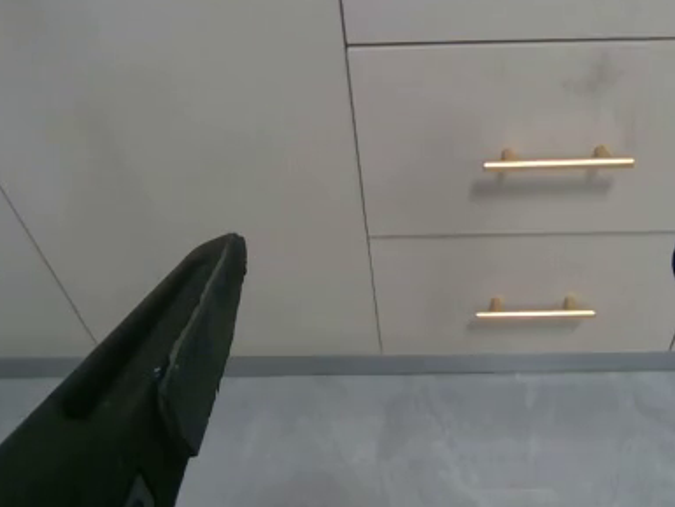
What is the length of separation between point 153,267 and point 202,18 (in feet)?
1.092

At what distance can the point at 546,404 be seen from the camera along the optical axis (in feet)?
2.716

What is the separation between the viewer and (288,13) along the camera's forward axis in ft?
1.672

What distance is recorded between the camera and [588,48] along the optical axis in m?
0.492

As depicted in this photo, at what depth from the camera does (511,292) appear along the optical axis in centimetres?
70.9

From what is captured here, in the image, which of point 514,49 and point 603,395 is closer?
point 514,49

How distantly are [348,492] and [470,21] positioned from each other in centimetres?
60.9

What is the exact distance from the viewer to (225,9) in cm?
51.5

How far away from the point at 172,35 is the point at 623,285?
0.573 meters

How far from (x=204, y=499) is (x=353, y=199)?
46.9 cm

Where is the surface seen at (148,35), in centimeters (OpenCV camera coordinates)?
(-16.4, -19.3, 54.0)

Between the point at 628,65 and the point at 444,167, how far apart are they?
0.201 metres

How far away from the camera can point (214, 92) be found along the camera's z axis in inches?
22.45

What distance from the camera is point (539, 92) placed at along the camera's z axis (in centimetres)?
52.6

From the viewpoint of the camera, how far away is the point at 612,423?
78.9 centimetres

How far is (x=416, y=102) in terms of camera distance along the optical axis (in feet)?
1.802

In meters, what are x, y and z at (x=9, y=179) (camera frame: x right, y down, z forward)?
(-0.347, -0.079, 0.673)

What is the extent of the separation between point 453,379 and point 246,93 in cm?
54.1

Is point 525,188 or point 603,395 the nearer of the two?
point 525,188

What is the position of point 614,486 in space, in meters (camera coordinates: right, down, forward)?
(0.376, 0.319, 0.728)
